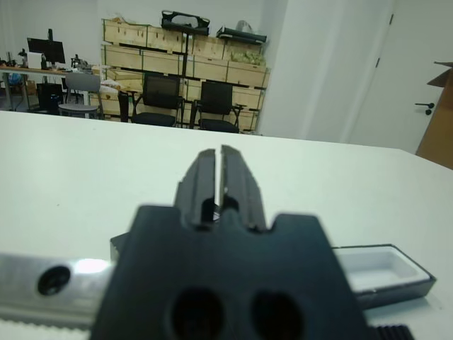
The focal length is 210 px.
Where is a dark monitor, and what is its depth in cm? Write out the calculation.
Pixel: (52, 49)
Endpoints: (29, 49), (63, 52)
Apparent span = sqrt((63 - 29)^2 + (52 - 49)^2) = 34 px
True span: about 42.3 cm
Depth = focal length * true span / apparent span = 210 * 42.3 / 34 = 261.3 cm
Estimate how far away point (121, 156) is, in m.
0.399
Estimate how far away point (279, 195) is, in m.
0.354
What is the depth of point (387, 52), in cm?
253.1
